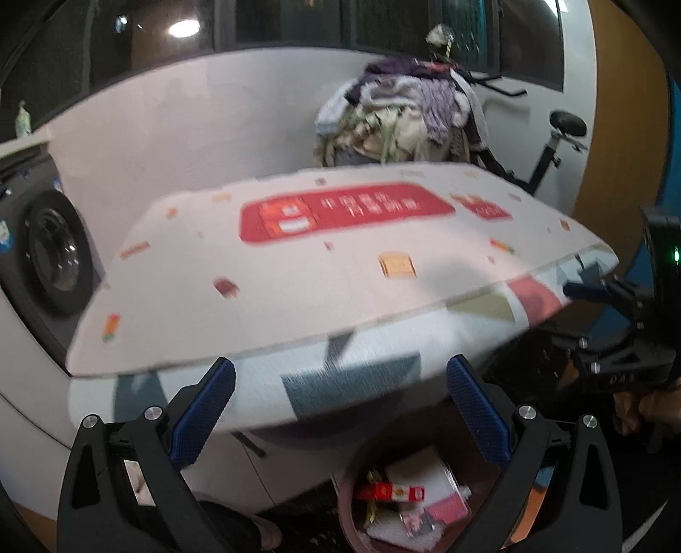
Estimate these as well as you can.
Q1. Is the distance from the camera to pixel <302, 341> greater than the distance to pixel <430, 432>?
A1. No

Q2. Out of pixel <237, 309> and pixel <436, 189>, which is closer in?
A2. pixel <237, 309>

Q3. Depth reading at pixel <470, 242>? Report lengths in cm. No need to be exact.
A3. 35

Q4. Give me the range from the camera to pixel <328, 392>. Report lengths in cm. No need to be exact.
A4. 20

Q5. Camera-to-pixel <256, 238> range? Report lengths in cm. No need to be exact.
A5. 36

